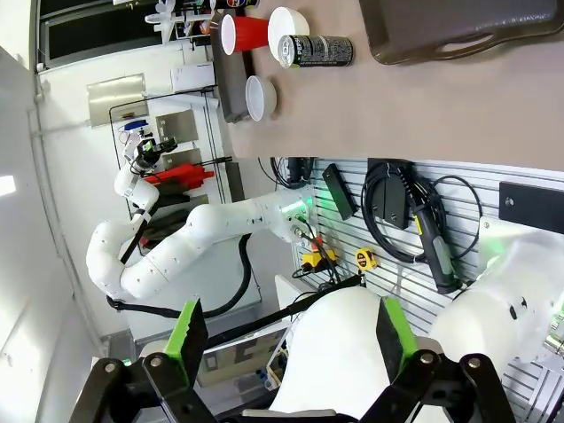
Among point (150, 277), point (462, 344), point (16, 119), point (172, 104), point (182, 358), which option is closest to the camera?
point (182, 358)

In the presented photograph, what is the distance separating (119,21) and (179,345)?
5.17 m

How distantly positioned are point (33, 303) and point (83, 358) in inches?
46.04

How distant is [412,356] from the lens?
99 mm

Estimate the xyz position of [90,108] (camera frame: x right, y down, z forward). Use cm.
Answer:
(-259.7, -141.1, 367.7)

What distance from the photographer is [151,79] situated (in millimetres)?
4010

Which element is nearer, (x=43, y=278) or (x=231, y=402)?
(x=43, y=278)

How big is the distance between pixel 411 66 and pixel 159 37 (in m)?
4.75

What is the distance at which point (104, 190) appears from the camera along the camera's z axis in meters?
3.92

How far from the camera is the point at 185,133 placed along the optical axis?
13.925ft

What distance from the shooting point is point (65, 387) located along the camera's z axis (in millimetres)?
2285

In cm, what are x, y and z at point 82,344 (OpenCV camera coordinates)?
(-251.1, 166.1, 324.8)

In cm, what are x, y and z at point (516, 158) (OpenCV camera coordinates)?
(25.2, -5.8, 27.7)

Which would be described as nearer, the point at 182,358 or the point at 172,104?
the point at 182,358

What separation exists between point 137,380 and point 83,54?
5047 mm

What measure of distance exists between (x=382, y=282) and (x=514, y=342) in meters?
0.52

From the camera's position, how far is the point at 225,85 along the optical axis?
3.488ft

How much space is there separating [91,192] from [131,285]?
3.65m

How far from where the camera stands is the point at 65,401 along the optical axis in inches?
84.45

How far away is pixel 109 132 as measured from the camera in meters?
3.84

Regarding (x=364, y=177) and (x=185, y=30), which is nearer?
(x=364, y=177)

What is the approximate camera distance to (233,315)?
4.69 metres

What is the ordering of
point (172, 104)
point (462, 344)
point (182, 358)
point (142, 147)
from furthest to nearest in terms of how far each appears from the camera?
point (172, 104) → point (142, 147) → point (462, 344) → point (182, 358)
